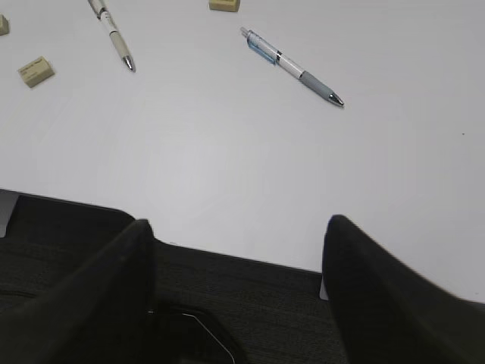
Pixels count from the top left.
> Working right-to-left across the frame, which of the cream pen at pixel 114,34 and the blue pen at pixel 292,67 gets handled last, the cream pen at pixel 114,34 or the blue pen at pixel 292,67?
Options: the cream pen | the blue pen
the cream pen
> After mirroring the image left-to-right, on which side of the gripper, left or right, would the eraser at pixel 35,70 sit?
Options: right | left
right
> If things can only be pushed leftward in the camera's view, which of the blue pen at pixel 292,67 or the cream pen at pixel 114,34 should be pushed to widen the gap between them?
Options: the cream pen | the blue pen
the cream pen
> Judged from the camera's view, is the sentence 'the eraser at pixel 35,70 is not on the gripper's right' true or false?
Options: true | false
true
